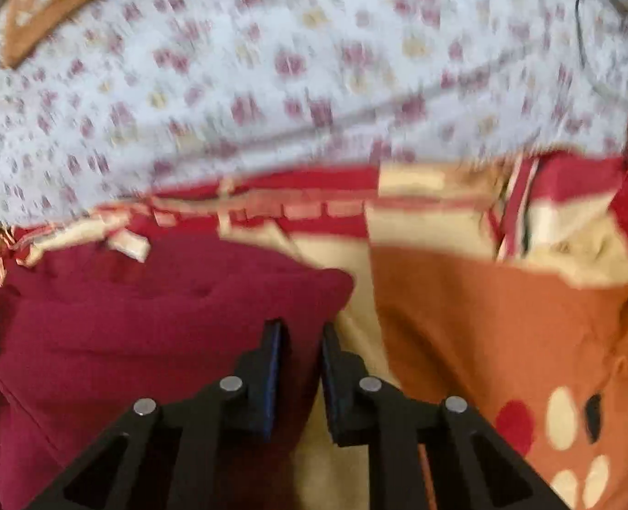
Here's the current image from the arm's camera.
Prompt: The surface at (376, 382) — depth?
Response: Relative to the camera, the surface at (376, 382) sits at a depth of 8.1cm.

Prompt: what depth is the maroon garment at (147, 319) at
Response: From where the picture was taken, the maroon garment at (147, 319) is about 14.5cm away.

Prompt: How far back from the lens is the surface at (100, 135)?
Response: The distance between the lens and the surface at (100, 135) is 24.4cm.

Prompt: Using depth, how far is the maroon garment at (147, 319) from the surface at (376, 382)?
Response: The segment joining the maroon garment at (147, 319) and the surface at (376, 382) has a length of 13.6cm.

